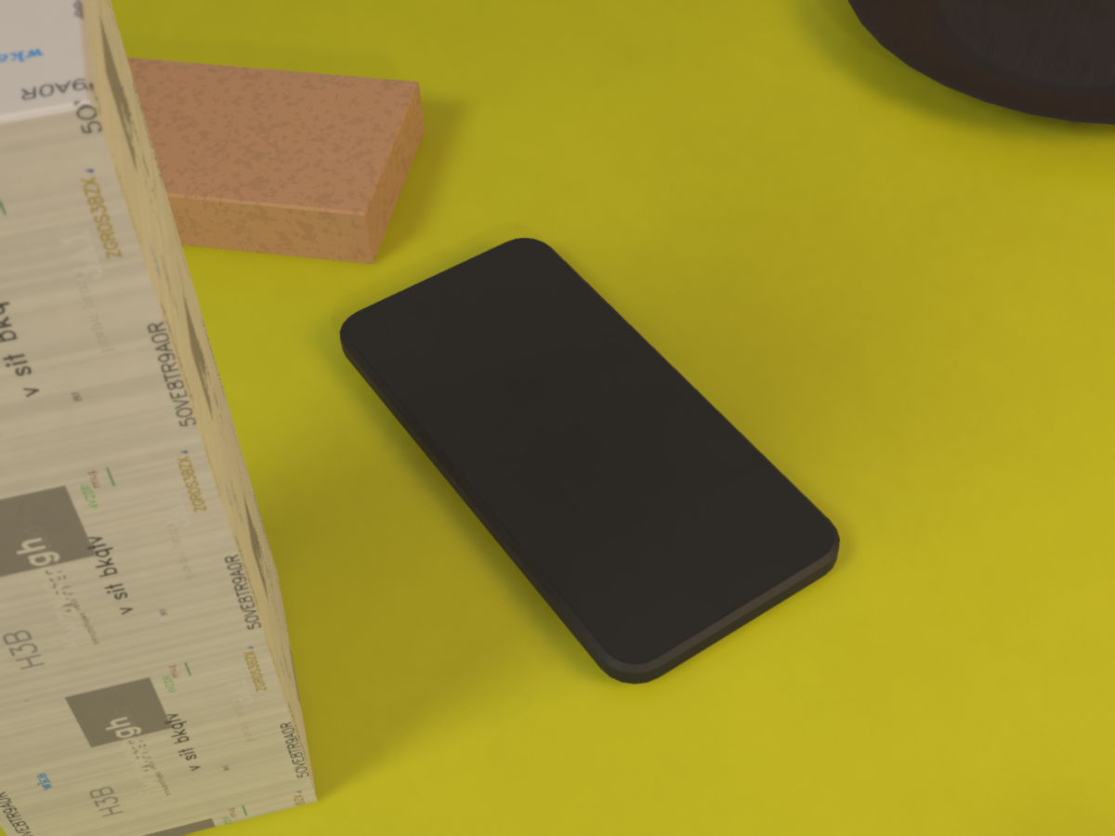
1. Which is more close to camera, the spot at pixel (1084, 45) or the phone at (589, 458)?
Pretty sure it's the phone at (589, 458).
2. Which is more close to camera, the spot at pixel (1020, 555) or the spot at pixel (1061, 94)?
Pretty sure it's the spot at pixel (1020, 555).
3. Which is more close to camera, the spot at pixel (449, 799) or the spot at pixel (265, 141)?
Pretty sure it's the spot at pixel (449, 799).
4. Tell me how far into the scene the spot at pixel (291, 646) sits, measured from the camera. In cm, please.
Depth: 38.1cm.
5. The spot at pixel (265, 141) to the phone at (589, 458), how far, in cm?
Close to 16.3cm.
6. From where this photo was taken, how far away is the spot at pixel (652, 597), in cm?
Its depth is about 37.8cm.
